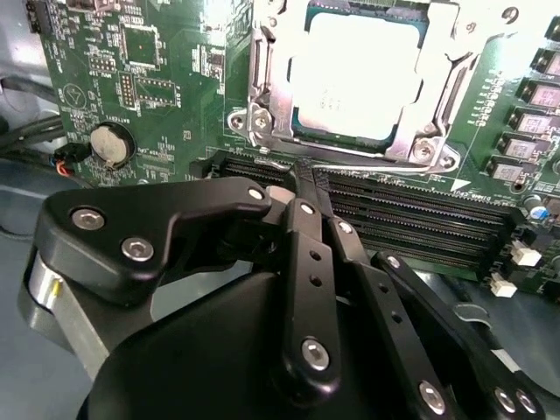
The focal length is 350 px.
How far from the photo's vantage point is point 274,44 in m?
0.13

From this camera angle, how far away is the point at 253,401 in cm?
5.8

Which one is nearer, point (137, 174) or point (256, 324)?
point (256, 324)

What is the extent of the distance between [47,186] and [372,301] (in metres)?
0.21

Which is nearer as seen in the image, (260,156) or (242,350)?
(242,350)

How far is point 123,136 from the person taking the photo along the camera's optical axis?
0.17 m

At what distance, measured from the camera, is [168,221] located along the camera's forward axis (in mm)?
81

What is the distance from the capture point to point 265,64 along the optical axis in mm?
137

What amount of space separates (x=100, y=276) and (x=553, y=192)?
17.2 centimetres

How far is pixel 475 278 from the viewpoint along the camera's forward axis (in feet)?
0.58

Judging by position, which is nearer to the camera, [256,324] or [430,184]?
[256,324]

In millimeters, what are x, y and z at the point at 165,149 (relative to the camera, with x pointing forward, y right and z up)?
(176, -57, 30)

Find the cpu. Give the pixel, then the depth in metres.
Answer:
[351, 73], 0.130 metres

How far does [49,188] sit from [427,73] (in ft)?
0.70

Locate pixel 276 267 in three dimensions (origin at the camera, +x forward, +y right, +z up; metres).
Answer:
(0.098, 0.000, -0.017)

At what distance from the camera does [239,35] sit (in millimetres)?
139

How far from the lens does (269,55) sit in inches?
5.30

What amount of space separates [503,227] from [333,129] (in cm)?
8.8
